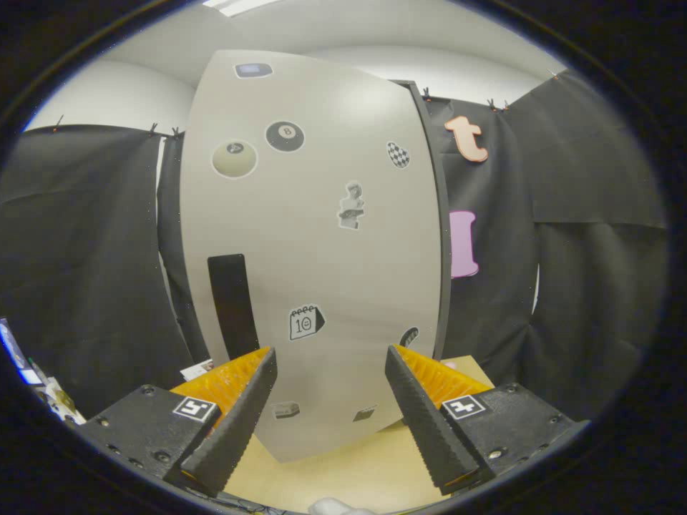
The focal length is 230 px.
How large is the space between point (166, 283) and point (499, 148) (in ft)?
6.048

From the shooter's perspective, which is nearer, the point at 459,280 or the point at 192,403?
the point at 192,403

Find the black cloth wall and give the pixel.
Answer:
(88, 265)

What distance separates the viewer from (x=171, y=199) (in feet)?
2.951

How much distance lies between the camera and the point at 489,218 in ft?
2.824

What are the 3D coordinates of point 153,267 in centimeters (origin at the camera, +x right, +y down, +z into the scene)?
(-91.9, 5.5, 83.7)

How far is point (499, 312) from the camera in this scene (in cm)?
90.4

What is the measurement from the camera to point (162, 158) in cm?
87.8

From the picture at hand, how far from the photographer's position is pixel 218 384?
0.297ft

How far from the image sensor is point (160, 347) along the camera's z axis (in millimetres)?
785

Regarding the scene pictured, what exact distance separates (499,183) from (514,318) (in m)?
0.761

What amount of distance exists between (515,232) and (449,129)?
621 mm

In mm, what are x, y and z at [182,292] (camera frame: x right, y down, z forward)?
(-765, 191, 898)

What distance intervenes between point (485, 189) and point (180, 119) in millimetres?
1794

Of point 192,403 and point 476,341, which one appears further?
point 476,341

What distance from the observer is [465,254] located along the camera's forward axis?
87.5 centimetres

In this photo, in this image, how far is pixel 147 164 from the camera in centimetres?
76.8

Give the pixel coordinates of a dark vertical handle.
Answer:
[232, 303]

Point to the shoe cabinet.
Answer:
(317, 236)
